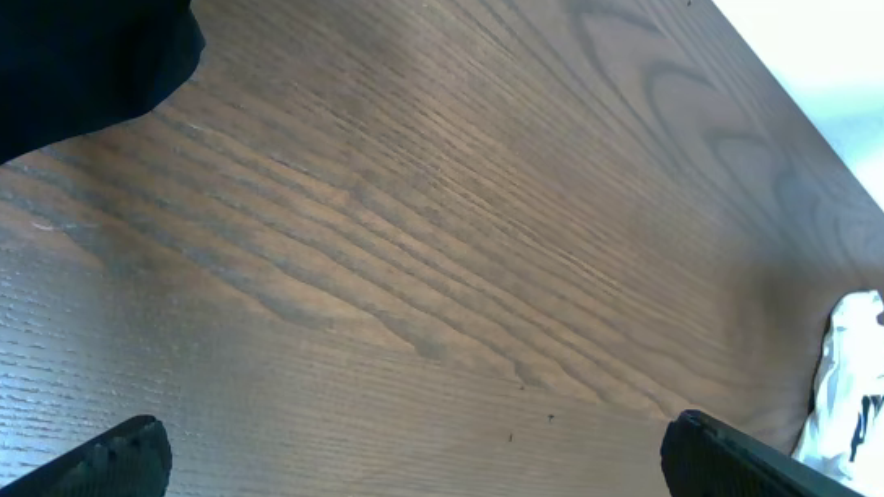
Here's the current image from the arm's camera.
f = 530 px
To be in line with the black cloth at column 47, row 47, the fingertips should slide nine centimetres left.
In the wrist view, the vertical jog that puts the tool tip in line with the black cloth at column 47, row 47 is six centimetres up.
